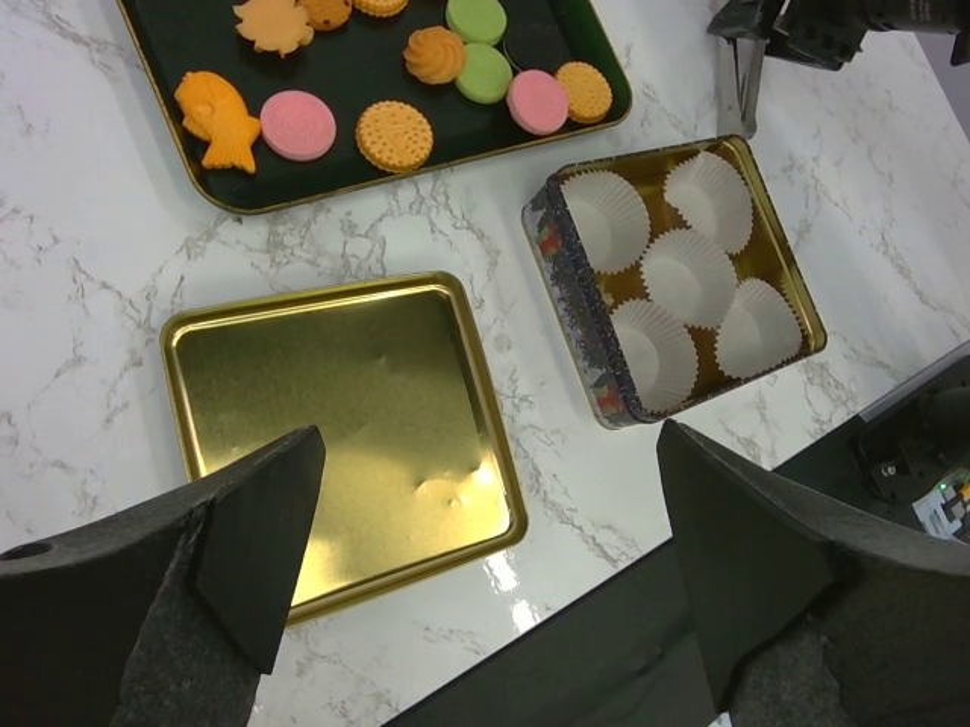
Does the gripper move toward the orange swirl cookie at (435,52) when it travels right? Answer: nope
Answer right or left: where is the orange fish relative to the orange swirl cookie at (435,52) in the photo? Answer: left
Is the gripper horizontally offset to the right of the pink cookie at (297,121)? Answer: yep
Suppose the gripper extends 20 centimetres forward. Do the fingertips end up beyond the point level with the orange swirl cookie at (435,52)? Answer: nope
